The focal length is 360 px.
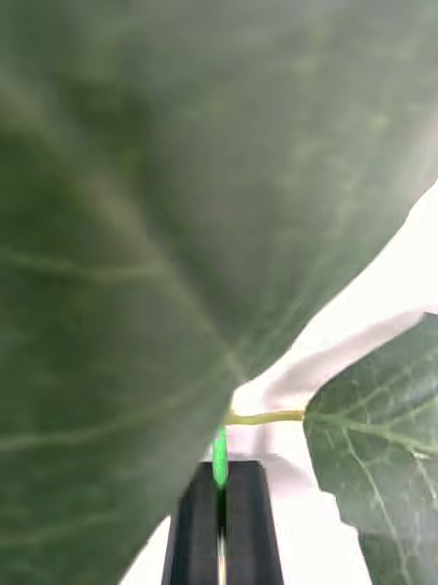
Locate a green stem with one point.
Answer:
[221, 458]

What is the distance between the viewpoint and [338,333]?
0.097 metres

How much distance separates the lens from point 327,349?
99mm
